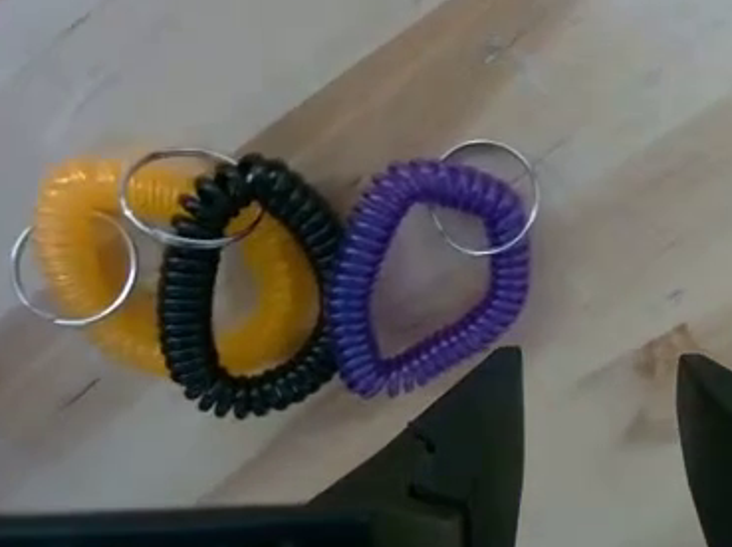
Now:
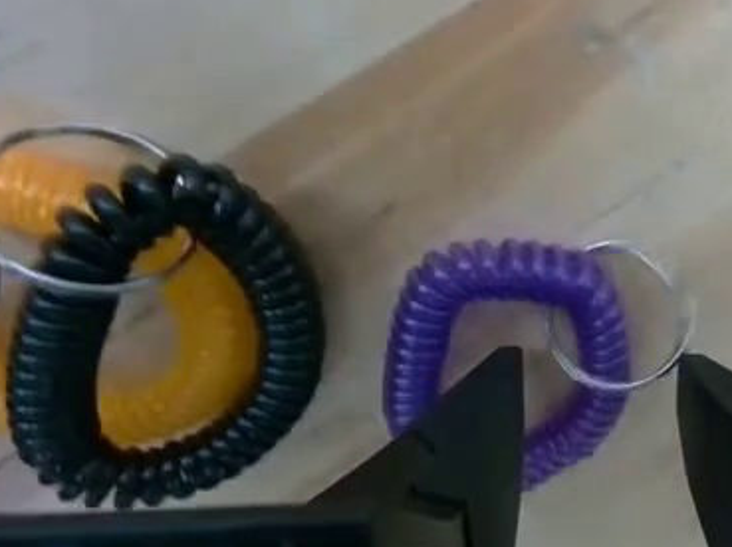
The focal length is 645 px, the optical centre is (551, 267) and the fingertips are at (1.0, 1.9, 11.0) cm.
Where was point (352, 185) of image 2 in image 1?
[337, 163]
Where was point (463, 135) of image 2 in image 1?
[404, 126]
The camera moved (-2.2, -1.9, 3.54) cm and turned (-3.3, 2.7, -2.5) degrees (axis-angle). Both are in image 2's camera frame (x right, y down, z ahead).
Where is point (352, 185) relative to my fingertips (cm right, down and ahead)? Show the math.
In image 1: (337, 163)
Lens distortion: small
Without the rotation = (337, 163) rotated by (3.3, -2.7, 2.5) degrees = (306, 112)
Parallax in y = 112 - 185 = -73 px
Pixels from centre = 112 - 267 = -155 px
Depth = (focal length · move down - pixels from centre · move ahead) / parallax = (645 · (-1.9) - (-155) · 3.54) / (-73) = (-1225.5 - (-548.7)) / (-73) = -676.8 / (-73) = 9.3 cm
Right of the camera = (x - centre x) · depth / focal length = (352 - 551) · 9.3 / 645 = -2.9 cm
Down from the camera = (y - centre y) · depth / focal length = (185 - 267) · 9.3 / 645 = -1.2 cm
Offset = (right, down, depth) - fingertips = (-2.9, -1.2, 9.3) - (1.0, 1.9, 11.0) = (-3.9, -3.1, -1.7) cm
Between the fingers? no
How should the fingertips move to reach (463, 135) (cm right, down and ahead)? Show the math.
In image 1: (404, 126)
Lens distortion: small
Without the rotation = (404, 126) rotated by (3.3, -2.7, 2.5) degrees = (377, 77)
Parallax in x = 377 - 463 = -86 px
Pixels from centre = 377 - 551 = -174 px
Depth = (focal length · move right - pixels from centre · move ahead) / parallax = (645 · (-2.2) - (-174) · 3.54) / (-86) = (-1419 - (-615.96)) / (-86) = -803.04 / (-86) = 9.3 cm
Right of the camera = (x - centre x) · depth / focal length = (463 - 551) · 9.3 / 645 = -1.3 cm
Down from the camera = (y - centre y) · depth / focal length = (135 - 267) · 9.3 / 645 = -1.9 cm
Offset = (right, down, depth) - fingertips = (-1.3, -1.9, 9.3) - (1.0, 1.9, 11.0) = (-2.3, -3.8, -1.7) cm
Between the fingers? no
